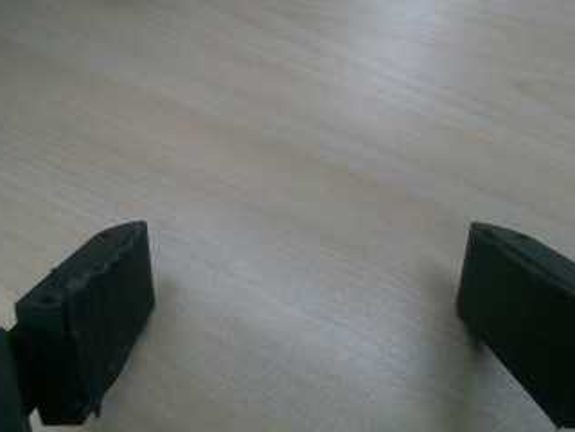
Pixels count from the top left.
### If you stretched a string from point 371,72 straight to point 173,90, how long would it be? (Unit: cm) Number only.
7.2

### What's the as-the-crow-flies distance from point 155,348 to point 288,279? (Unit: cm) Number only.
3.8

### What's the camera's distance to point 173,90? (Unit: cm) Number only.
13.6

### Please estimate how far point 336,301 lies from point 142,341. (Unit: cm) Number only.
5.0

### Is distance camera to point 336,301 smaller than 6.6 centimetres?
no

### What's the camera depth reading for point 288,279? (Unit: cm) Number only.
10.6

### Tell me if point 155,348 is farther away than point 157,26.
no

